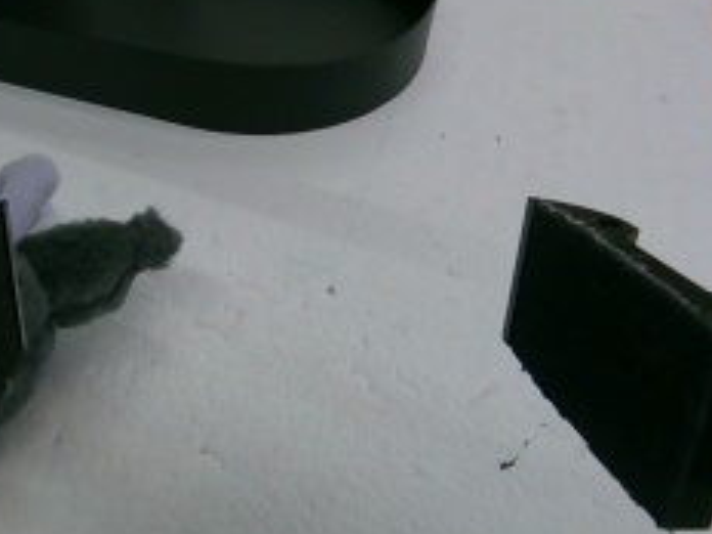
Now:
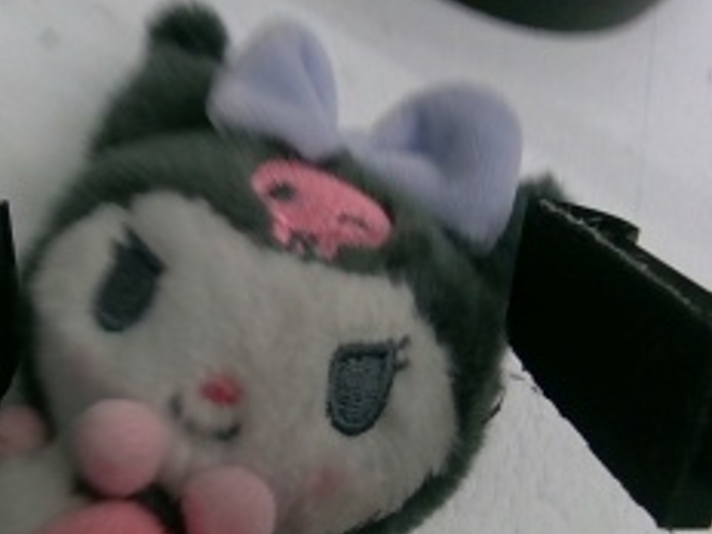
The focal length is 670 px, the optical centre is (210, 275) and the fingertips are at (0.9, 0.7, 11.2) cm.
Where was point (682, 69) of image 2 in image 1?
[415, 135]
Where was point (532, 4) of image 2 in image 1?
[270, 118]
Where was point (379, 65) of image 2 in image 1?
[129, 179]
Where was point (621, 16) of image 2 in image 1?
[358, 111]
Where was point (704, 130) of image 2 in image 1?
[431, 174]
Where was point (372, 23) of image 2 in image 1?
[127, 152]
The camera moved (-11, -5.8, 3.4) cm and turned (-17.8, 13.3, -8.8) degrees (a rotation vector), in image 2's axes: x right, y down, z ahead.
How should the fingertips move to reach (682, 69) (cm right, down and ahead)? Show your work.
In image 1: (415, 135)
Lens distortion: small
Without the rotation = (415, 135) rotated by (17.8, -13.3, 8.8) degrees = (303, -67)
Disparity in x = 303 - 682 = -379 px
Pixels from centre = 303 - 210 = 93 px
Depth = (focal length × move right - pixels from centre × move ahead) / disparity = (670 × (-11) - 93 × 3.4) / (-379) = (-7370 - 316.2) / (-379) = -7686.2 / (-379) = 20.3 cm
Right of the camera ≈ 14.5 cm
Down from the camera ≈ -6.3 cm
From the fingertips = (right, down, depth) - fingertips = (14.5, -6.3, 20.3) - (0.9, 0.7, 11.2) = (13.6, -7.0, 9.1) cm
Between the fingers? no
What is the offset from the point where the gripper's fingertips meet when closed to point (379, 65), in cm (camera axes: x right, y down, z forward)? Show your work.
In image 1: (129, 179)
Lens distortion: small
Without the rotation = (129, 179) rotated by (17.8, -13.3, 8.8) degrees = (-19, -92)
Disparity in x = -19 - 379 = -398 px
Pixels from centre = -19 - 210 = -229 px
Depth = (focal length × move right - pixels from centre × move ahead) / disparity = (670 × (-11) - (-229) × 3.4) / (-398) = (-7370 - (-778.6)) / (-398) = -6591.4 / (-398) = 16.6 cm
Right of the camera = (x - centre x) × depth / focal length = (379 - 210) × 16.6 / 670 = 4.2 cm
Down from the camera = (y - centre y) × depth / focal length = (65 - 275) × 16.6 / 670 = -5.2 cm
From the fingertips = (right, down, depth) - fingertips = (4.2, -5.2, 16.6) - (0.9, 0.7, 11.2) = (3.3, -5.9, 5.4) cm
Between the fingers? no
